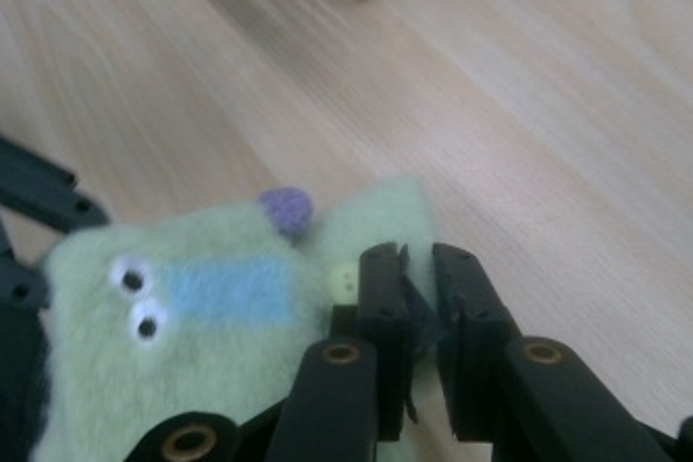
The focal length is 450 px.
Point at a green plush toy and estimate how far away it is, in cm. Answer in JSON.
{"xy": [196, 296], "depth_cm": 8.5}
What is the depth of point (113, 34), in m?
0.222
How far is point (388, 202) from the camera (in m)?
0.121
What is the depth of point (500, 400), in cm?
7.1
